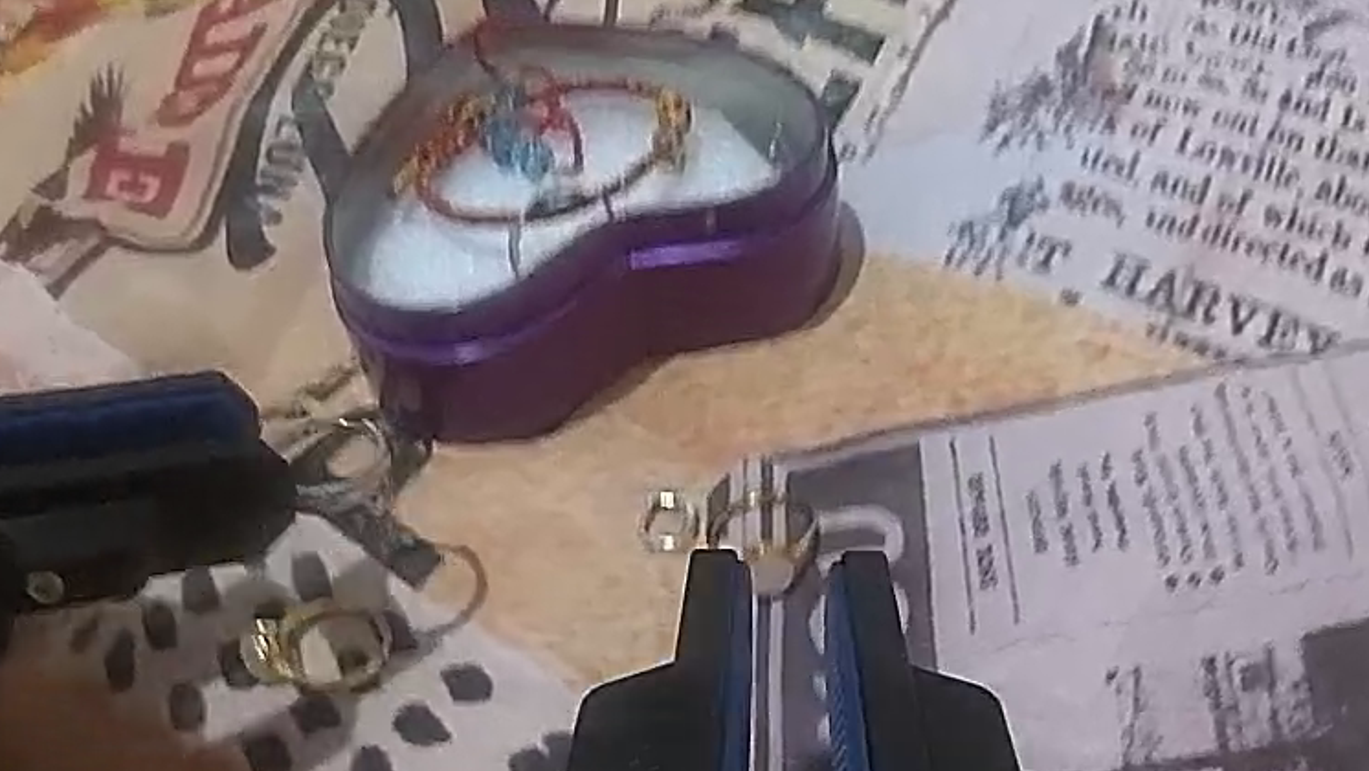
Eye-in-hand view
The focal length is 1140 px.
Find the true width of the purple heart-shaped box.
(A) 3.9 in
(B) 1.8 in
(A)
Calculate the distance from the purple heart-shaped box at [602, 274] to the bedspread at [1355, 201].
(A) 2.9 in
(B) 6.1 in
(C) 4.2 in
(B)
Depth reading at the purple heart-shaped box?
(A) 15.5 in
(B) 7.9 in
(B)
